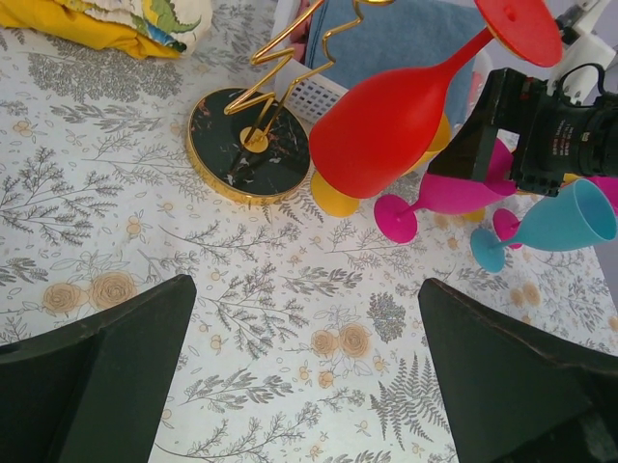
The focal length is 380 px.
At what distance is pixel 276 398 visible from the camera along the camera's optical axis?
377 mm

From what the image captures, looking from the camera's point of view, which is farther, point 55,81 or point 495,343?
point 55,81

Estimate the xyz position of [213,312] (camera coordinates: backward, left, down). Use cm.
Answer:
(-38.0, 9.8, 7.7)

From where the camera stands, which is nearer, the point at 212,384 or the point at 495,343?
the point at 495,343

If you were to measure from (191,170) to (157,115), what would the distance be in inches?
3.01

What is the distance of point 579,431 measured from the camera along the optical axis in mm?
62

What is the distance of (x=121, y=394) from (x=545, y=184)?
0.398 metres

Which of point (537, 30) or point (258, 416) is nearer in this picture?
point (537, 30)

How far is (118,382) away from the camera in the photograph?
3.64 inches

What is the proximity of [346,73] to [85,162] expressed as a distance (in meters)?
0.349

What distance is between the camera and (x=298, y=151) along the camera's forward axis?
47.5 centimetres

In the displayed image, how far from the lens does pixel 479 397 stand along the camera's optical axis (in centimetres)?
9.7

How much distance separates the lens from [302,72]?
41.7 centimetres

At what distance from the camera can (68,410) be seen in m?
0.074

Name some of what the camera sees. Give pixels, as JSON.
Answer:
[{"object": "red glass", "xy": [387, 120]}]

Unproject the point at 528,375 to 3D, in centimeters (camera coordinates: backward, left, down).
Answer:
(-7.5, -4.4, 2.8)

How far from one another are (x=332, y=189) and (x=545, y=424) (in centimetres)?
43.7

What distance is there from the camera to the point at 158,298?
0.116 metres
